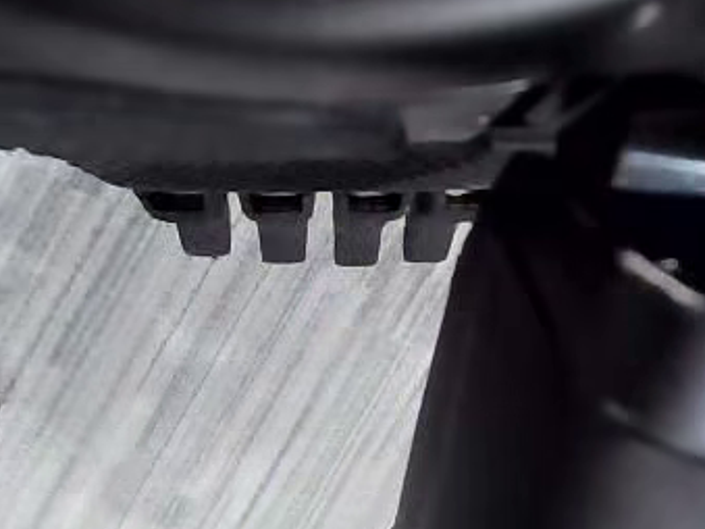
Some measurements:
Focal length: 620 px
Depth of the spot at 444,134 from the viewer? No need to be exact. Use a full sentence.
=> From the viewpoint of this photo, the spot at 444,134 is 7cm away.
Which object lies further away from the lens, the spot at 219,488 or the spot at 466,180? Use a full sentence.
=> Comparing the spot at 219,488 with the spot at 466,180, the object at greater depth is the spot at 219,488.
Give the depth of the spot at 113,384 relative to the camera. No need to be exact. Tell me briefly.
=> The spot at 113,384 is at a depth of 68cm.
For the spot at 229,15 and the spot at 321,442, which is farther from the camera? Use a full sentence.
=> Of the spot at 229,15 and the spot at 321,442, the more remote from the camera is the spot at 321,442.
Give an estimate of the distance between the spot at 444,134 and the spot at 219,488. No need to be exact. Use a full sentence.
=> The 3D distance between the spot at 444,134 and the spot at 219,488 comes to 79cm.
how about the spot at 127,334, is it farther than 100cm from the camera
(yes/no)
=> no
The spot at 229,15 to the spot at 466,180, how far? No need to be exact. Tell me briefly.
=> Straight-line distance, the spot at 229,15 to the spot at 466,180: 4cm.
